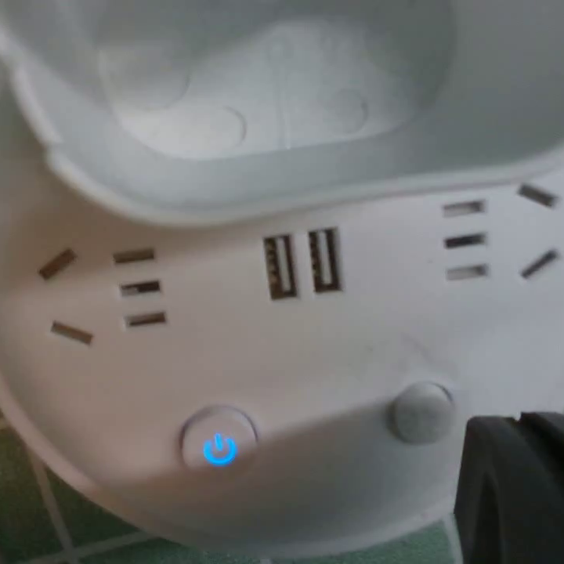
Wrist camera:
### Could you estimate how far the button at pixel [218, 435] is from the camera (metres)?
Depth: 0.141 m.

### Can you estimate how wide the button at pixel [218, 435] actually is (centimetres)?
Somewhere near 1.5 cm.

